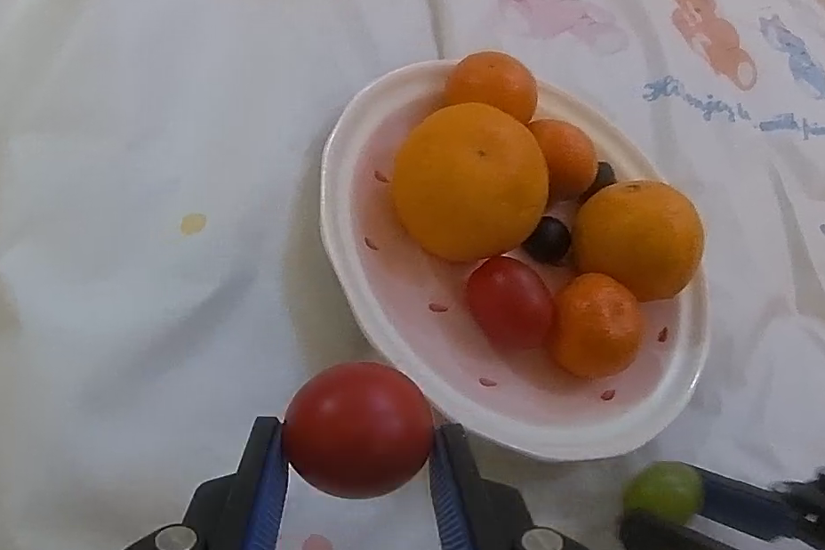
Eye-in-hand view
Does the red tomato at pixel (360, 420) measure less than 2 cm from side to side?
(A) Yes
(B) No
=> B
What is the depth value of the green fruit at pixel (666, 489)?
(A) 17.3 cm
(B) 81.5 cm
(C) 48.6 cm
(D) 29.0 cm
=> A
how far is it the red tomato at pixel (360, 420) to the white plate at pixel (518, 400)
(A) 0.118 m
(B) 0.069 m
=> A
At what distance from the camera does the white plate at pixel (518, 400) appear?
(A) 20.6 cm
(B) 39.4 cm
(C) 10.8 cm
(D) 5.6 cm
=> A
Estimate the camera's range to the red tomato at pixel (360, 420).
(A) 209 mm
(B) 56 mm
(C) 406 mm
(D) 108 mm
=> D
